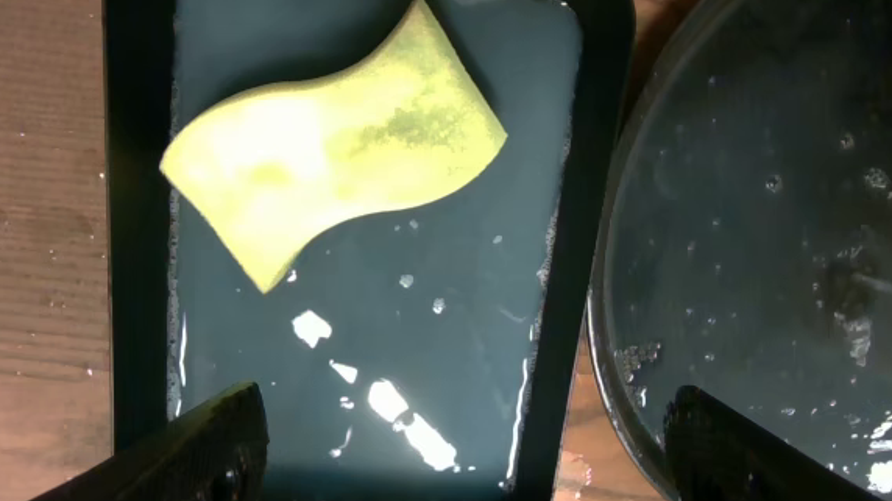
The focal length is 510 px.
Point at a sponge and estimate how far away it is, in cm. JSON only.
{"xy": [312, 153], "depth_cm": 19.4}
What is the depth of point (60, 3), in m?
0.20
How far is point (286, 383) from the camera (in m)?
0.24
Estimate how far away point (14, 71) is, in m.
0.20
